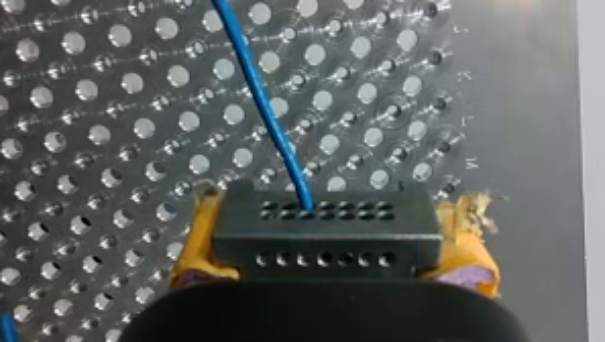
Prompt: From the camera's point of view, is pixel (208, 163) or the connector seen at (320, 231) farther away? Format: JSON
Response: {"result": "pixel (208, 163)"}

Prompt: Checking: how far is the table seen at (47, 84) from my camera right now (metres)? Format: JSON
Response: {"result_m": 0.272}

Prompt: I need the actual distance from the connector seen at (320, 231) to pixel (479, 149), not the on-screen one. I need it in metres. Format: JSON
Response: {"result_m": 0.180}

